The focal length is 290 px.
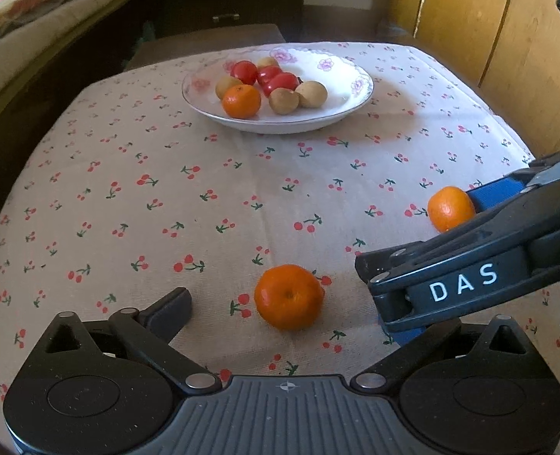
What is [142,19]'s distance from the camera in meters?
0.680

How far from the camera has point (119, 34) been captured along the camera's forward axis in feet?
1.779

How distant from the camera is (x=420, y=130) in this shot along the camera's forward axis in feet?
0.843

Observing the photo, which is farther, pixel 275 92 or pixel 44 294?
pixel 275 92

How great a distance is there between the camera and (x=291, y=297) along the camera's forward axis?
0.444 ft

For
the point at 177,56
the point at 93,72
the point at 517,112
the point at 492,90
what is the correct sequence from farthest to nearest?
the point at 492,90 → the point at 517,112 → the point at 93,72 → the point at 177,56

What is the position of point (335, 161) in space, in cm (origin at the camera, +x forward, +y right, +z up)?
(22.6, 4.5, 5.3)

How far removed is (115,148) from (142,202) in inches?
3.45

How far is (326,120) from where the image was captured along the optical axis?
20.8 cm

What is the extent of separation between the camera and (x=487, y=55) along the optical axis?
57.5 cm

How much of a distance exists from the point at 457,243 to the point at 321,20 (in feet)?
4.785

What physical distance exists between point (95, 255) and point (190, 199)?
80 millimetres

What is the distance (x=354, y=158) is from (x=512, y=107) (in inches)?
28.22

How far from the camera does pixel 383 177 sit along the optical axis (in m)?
0.217

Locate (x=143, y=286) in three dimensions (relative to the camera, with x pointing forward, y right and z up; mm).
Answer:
(160, -83, -36)

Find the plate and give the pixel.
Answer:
(350, 99)

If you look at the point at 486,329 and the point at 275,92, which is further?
the point at 275,92

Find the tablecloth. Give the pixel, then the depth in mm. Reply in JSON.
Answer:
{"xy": [134, 199], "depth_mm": 201}

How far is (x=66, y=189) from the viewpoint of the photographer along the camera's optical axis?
206 mm
